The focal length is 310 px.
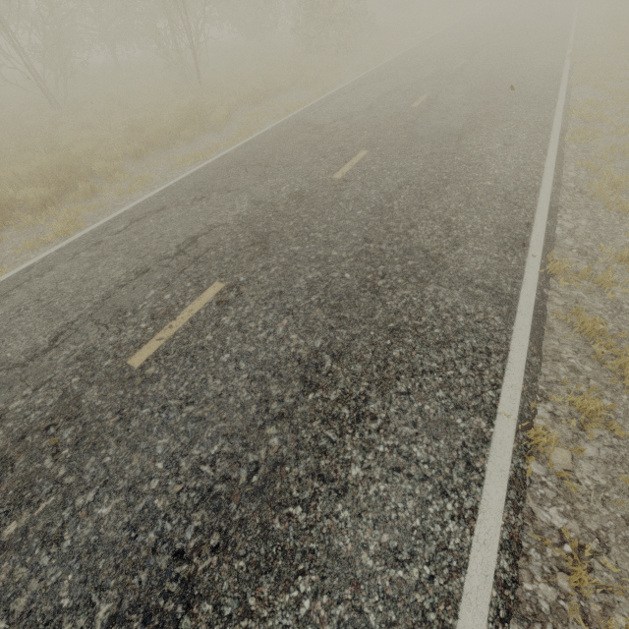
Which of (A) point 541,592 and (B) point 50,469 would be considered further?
(B) point 50,469

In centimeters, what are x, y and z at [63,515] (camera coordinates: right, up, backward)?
(-200, -160, -251)

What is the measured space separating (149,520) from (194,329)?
1949 mm

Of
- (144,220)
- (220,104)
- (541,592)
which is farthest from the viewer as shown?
(220,104)

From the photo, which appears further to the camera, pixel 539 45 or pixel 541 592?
pixel 539 45

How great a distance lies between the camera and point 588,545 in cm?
228

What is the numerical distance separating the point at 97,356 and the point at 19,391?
0.80 metres

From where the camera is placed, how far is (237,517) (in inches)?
95.3

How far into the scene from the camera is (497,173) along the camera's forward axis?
6.01 metres

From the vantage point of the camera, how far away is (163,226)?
5.64 meters

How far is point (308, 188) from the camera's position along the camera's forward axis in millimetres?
6098

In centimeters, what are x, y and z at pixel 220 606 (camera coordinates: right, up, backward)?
(-62, -194, -208)

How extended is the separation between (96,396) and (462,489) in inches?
139

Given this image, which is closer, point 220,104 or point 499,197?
point 499,197

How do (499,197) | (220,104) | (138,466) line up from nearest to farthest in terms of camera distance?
(138,466) < (499,197) < (220,104)

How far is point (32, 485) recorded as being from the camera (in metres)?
2.68

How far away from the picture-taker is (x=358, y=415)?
2.92m

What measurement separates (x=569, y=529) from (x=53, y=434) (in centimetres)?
447

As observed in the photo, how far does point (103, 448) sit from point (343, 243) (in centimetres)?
380

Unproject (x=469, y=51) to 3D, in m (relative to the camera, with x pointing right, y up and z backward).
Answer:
(6.89, 11.71, -14.01)

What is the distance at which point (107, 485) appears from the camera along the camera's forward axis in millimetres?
2639

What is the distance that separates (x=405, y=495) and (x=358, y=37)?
25905 mm

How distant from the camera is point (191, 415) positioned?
3.02 meters
